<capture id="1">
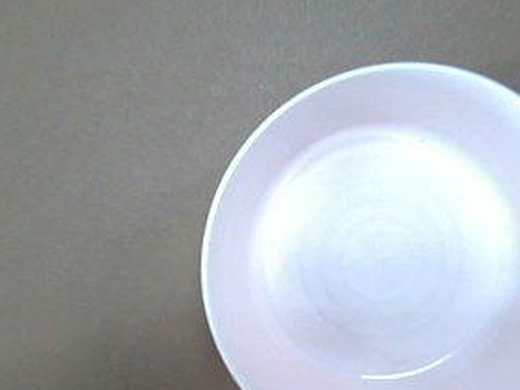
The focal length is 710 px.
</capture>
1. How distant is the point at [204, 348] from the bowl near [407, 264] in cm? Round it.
approximately 8 centimetres
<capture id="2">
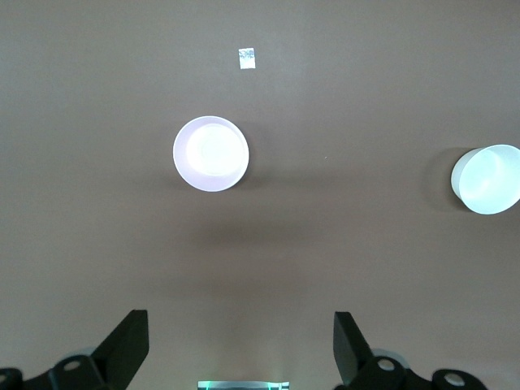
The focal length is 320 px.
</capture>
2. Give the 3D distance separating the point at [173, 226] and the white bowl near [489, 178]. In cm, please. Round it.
approximately 57 centimetres
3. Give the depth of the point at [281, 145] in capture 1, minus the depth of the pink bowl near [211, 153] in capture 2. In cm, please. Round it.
-30 centimetres
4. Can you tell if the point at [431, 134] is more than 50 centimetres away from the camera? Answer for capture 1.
no
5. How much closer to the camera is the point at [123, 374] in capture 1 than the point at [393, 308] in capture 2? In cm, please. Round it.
38 centimetres
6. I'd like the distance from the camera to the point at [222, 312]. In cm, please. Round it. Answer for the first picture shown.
approximately 22 centimetres
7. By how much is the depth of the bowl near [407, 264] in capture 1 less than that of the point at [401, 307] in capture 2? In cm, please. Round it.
38 centimetres
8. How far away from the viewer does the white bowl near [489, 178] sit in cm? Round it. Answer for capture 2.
approximately 55 centimetres
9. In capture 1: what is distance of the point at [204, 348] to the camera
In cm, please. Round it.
approximately 25 centimetres
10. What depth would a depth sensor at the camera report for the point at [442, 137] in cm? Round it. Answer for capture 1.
approximately 24 centimetres
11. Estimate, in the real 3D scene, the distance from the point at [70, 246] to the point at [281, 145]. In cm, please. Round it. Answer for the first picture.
approximately 8 centimetres
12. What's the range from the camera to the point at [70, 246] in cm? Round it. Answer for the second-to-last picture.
approximately 25 centimetres
